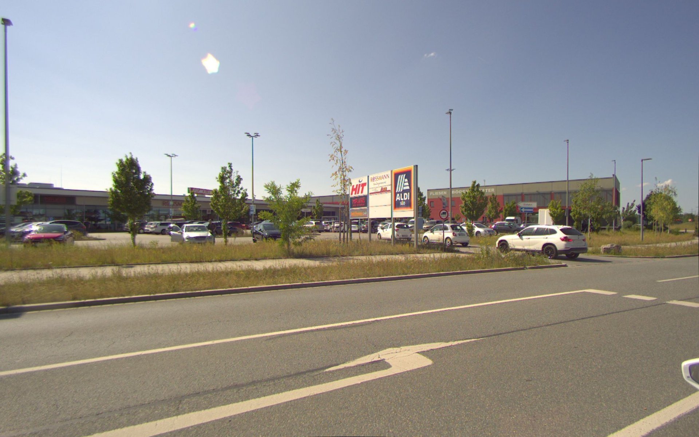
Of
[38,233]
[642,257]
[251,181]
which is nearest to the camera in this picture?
[642,257]

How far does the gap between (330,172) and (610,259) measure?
13.7 m

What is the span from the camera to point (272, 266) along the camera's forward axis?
1147 centimetres

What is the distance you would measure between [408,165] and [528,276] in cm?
1096

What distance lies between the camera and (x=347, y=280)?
31.7 feet

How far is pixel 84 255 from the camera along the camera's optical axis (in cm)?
1223

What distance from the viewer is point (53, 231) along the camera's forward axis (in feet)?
63.3

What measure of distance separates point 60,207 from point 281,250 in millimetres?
60860

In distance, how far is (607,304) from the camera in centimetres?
649

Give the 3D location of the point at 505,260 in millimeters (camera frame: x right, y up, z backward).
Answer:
(5760, -1404, -13460)

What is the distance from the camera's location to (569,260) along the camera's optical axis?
15124mm

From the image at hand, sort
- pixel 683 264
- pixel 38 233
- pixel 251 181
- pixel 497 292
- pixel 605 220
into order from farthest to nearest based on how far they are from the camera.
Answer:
pixel 605 220
pixel 251 181
pixel 38 233
pixel 683 264
pixel 497 292

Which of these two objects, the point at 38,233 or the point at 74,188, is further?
the point at 74,188

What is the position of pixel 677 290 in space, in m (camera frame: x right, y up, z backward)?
(7.40, -1.51, -8.16)

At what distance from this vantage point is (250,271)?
34.3ft

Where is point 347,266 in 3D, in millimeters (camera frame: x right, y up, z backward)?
(-137, -1387, -11425)

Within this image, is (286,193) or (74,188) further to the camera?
(74,188)

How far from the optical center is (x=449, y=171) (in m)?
30.4

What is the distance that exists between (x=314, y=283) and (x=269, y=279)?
1.17m

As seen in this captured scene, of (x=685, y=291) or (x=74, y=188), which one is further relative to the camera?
(x=74, y=188)

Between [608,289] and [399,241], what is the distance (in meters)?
14.9

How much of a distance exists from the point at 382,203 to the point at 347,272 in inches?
493

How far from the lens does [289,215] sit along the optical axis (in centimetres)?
1560
